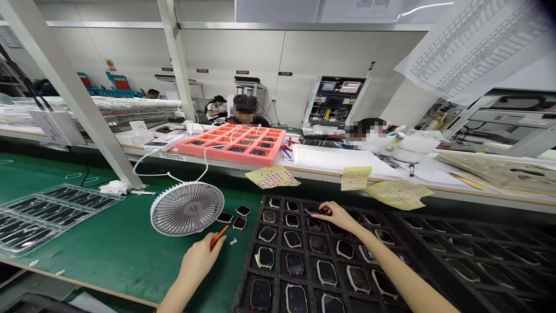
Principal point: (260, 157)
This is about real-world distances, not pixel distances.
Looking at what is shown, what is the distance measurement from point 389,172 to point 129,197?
0.903 metres

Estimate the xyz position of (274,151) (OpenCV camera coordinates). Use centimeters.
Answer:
(4.2, -2.5, 41.8)

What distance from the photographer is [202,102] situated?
328.0 centimetres

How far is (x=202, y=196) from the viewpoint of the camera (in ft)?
1.191

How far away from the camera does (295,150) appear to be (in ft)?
1.720

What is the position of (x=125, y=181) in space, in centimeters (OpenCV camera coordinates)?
(-54.1, 12.8, 55.3)

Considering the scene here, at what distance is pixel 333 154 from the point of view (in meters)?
0.496

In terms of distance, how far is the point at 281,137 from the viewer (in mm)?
570

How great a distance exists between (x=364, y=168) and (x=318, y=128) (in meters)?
0.319

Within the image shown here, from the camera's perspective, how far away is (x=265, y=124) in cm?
135.4

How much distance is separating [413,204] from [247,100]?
3.500ft

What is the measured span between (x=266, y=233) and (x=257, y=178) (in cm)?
21.1

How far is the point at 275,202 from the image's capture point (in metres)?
0.518

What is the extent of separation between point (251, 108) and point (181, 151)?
0.699 meters

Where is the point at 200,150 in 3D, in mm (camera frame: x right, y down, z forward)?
(-187, -29, 434)

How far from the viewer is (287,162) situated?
0.431 m

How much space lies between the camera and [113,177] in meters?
0.599
